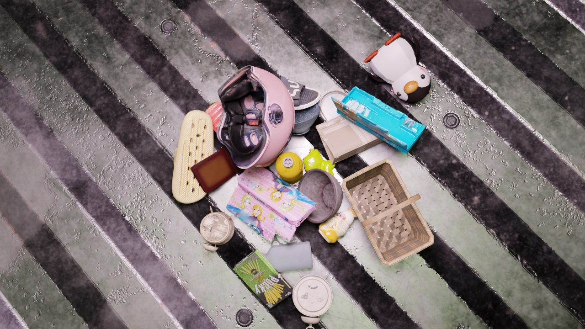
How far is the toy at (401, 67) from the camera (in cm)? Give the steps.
Edges: (382, 45), (424, 97)
Actual size across the line of sight: about 18.7 cm
Apparent size = sqrt((424 - 382)^2 + (97 - 45)^2) = 67 px
Focal length: about 420 px
Depth = focal length * actual size / apparent size = 420 * 18.7 / 67 = 117.2 cm
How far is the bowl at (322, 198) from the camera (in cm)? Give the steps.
Edges: (318, 168), (318, 223)
Actual size across the line of sight: about 14.8 cm
Apparent size = 223 - 168 = 55 px
Depth = focal length * actual size / apparent size = 420 * 14.8 / 55 = 113.0 cm
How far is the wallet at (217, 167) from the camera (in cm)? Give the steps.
Edges: (197, 181), (231, 159)
Actual size across the line of sight: about 11.4 cm
Apparent size = sqrt((231 - 197)^2 + (181 - 159)^2) = 40 px
Depth = focal length * actual size / apparent size = 420 * 11.4 / 40 = 119.7 cm
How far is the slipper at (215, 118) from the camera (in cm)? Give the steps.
Edges: (207, 106), (266, 166)
Actual size across the line of sight: about 23.8 cm
Apparent size = sqrt((266 - 207)^2 + (166 - 106)^2) = 84 px
Depth = focal length * actual size / apparent size = 420 * 23.8 / 84 = 119.0 cm
